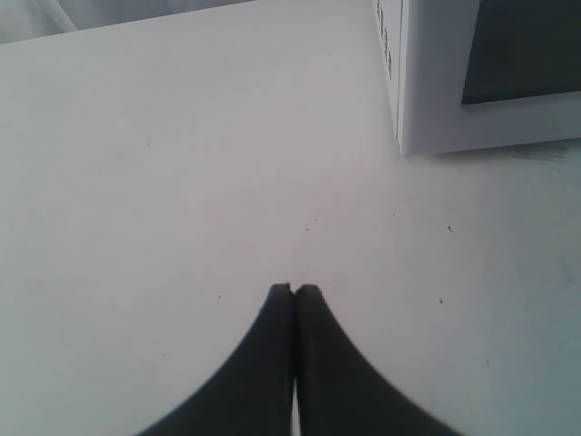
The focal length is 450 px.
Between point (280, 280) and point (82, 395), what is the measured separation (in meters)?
0.205

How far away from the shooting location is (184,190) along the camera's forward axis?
0.531 meters

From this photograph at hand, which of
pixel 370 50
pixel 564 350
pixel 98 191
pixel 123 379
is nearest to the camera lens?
pixel 564 350

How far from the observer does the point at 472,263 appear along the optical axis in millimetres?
419

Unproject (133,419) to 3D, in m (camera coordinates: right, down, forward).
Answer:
(-0.132, 0.189, 0.386)

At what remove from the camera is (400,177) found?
49.0 centimetres

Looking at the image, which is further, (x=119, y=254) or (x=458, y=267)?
(x=119, y=254)

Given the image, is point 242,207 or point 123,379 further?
point 242,207

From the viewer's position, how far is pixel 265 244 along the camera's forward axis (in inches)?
18.41

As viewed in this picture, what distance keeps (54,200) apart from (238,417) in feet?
1.863

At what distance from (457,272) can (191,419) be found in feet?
1.292

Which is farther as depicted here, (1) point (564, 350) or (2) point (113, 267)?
(2) point (113, 267)

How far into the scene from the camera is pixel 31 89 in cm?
70.6

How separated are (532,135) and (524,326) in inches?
7.50

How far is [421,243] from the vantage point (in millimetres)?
439

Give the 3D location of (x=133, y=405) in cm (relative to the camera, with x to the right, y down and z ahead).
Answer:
(-13.5, 18.1, 39.3)

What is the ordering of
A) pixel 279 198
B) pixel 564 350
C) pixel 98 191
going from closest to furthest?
pixel 564 350 → pixel 279 198 → pixel 98 191

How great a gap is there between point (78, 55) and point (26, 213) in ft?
1.042

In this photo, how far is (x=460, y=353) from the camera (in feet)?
1.229

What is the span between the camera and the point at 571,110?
1.385ft

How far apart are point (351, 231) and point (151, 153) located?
28.5 cm

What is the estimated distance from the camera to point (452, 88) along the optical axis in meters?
0.393

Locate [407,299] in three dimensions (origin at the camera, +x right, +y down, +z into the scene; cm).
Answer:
(10.8, 9.2, 40.9)
